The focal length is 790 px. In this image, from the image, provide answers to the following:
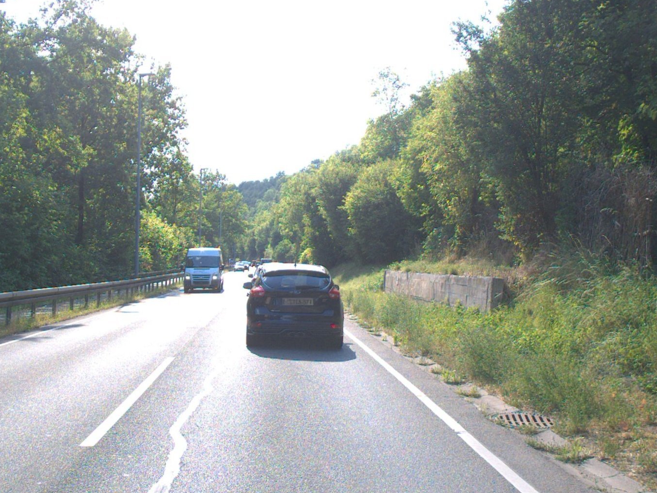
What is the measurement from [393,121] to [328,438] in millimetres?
46959

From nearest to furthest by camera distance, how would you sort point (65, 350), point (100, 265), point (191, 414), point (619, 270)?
point (191, 414) → point (619, 270) → point (65, 350) → point (100, 265)

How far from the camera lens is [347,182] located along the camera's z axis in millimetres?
54526

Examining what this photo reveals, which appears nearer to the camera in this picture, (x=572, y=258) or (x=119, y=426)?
(x=119, y=426)

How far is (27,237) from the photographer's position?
28.1 m

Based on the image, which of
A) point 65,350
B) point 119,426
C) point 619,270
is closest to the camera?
point 119,426

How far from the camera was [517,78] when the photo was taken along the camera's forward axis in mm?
18389

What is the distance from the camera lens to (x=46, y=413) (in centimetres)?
776

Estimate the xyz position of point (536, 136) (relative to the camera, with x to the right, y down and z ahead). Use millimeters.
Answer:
(5119, -2580, 19727)

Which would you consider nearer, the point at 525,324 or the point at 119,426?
the point at 119,426

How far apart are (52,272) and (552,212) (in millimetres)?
24194

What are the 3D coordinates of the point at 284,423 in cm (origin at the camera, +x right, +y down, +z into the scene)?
(-42, 160, 744)

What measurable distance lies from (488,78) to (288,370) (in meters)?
11.1

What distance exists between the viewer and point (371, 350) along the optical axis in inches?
544

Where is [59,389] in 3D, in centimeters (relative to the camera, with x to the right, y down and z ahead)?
(-320, 163, 918)

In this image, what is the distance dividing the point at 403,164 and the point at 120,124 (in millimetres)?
16134

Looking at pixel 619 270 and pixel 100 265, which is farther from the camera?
pixel 100 265

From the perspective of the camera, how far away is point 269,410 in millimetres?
7961

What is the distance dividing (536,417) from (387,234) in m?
39.5

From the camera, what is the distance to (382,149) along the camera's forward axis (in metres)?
53.9

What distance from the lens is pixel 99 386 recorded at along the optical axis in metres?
9.33

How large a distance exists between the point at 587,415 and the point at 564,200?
10.6 m

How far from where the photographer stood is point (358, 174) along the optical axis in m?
48.6
